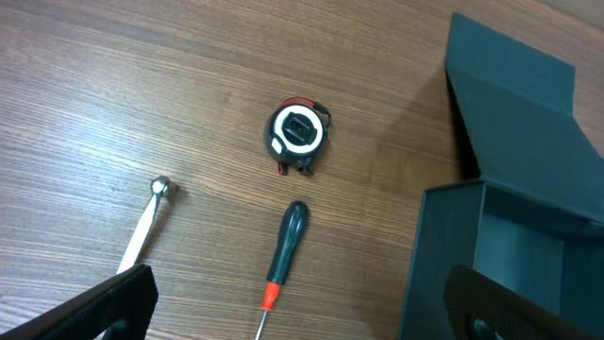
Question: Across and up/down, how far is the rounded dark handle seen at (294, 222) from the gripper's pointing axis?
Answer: 0.6 cm left and 9.2 cm down

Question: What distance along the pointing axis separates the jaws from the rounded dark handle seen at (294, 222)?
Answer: 15.8 cm

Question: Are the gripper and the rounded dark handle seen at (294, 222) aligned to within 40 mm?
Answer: Nope

